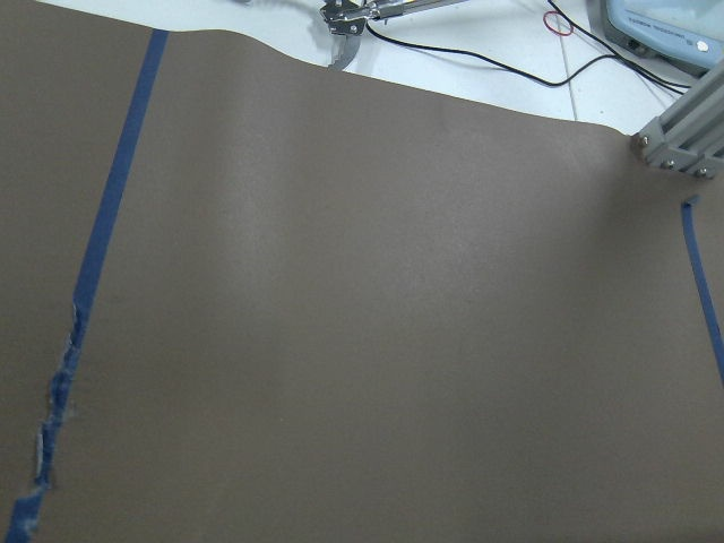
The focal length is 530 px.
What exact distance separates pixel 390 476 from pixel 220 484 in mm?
84

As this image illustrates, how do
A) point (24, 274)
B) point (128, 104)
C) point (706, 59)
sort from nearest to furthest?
point (24, 274), point (128, 104), point (706, 59)

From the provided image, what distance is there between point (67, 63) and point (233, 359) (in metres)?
0.21

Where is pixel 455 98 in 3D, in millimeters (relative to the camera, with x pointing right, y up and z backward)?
(70, 132, -396)

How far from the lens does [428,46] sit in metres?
0.57

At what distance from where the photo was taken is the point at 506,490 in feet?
0.92

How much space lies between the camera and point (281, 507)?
24.9cm

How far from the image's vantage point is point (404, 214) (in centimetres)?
34.0

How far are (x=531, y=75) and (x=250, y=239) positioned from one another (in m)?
0.44

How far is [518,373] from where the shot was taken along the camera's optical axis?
1.017ft

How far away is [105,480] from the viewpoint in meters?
0.24

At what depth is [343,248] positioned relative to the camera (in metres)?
0.32

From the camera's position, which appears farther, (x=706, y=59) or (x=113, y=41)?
(x=706, y=59)

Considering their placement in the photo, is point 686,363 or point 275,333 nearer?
point 275,333

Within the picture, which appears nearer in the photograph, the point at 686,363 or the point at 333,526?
the point at 333,526

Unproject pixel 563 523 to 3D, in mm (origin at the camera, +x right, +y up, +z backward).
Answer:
(107, -132, -279)

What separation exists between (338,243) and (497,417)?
0.445 feet

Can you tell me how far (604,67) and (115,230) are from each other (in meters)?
0.60

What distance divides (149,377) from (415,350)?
142 mm

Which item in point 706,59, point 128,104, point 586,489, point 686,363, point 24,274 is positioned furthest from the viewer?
point 706,59

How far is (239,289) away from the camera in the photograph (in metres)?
0.29

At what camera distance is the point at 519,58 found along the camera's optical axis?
0.60 meters

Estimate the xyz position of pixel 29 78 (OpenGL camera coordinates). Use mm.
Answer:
(-199, 117, -313)
